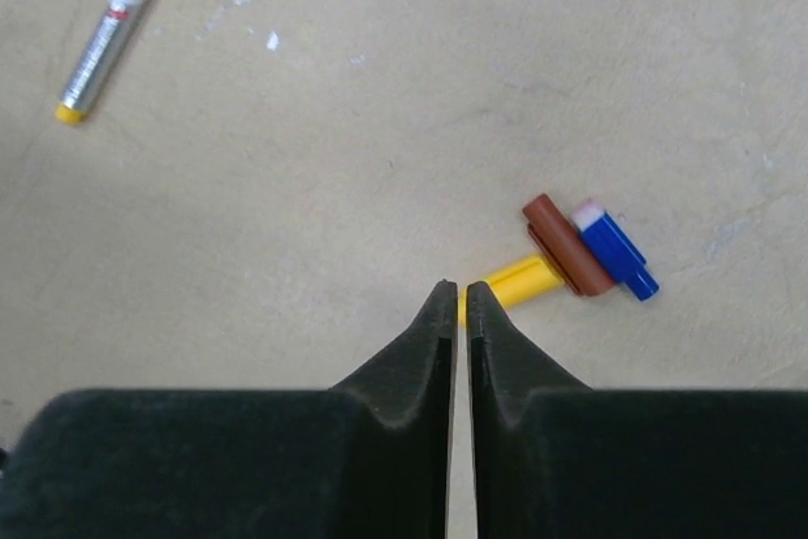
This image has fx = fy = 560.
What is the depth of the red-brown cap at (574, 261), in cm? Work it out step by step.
Physical span ~ 4.1 cm
Edges: (530, 202), (598, 294)
Span in pixels = sqrt((598 - 530)**2 + (294 - 202)**2) = 114 px
Distance from the camera = focal length * physical span / span in pixels = 560 * 4.1 / 114 = 20.1 cm
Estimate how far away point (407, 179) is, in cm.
21.9
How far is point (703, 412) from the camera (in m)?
0.034
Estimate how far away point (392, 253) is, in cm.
22.3
